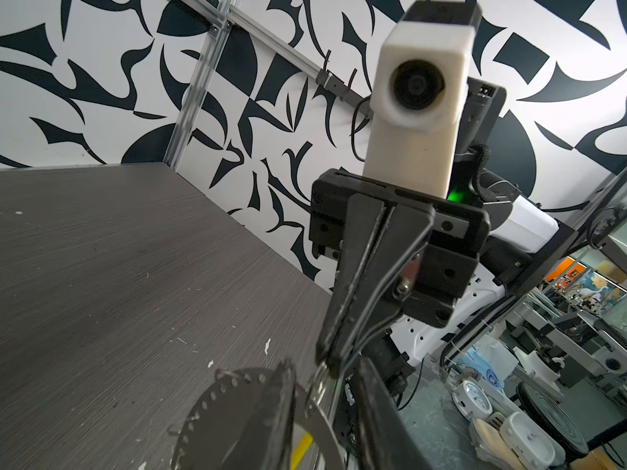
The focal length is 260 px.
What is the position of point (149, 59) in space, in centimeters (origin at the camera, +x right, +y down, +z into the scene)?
(-38.9, -39.3, 62.7)

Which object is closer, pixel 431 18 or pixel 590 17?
pixel 431 18

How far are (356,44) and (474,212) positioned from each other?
0.666m

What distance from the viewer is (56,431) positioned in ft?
0.946

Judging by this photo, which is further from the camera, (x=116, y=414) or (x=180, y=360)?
(x=180, y=360)

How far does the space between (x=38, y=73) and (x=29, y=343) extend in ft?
1.463

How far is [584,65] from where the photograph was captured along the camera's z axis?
1.727 ft

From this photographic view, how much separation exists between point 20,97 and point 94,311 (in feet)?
1.314

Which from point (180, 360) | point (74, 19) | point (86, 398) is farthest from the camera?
point (74, 19)

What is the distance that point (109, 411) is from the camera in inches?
12.63

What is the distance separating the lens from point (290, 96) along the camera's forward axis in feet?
2.364

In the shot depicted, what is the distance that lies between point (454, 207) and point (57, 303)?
49.7 centimetres

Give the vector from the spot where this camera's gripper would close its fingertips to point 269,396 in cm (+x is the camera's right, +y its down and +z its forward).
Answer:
(-1.5, -0.4, -1.9)

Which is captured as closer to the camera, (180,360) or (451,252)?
(451,252)

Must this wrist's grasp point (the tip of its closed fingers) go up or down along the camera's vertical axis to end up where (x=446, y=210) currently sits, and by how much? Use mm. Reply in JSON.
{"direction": "up", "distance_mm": 61}

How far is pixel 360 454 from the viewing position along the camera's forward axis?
0.064 m

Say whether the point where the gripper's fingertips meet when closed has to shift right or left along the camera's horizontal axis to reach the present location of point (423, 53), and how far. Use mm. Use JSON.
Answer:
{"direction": "right", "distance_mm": 36}

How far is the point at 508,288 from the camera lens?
0.403 metres

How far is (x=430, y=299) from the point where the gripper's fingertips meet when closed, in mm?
88

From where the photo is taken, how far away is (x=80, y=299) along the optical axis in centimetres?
39.5

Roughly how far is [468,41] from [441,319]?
0.131 m

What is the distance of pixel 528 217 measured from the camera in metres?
0.317

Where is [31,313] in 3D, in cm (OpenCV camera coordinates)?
(-35.7, 9.2, 35.2)

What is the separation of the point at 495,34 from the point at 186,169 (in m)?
0.909

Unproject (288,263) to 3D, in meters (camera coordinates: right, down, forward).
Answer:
(-0.070, 0.074, 0.773)

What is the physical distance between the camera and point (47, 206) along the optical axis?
481 mm

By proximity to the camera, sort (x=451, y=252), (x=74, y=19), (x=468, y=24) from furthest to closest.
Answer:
1. (x=74, y=19)
2. (x=451, y=252)
3. (x=468, y=24)
